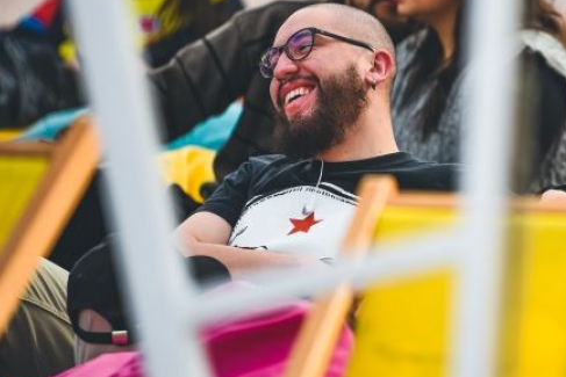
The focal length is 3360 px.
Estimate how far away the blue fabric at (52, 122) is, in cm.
936.7
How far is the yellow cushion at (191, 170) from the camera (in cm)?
809.4
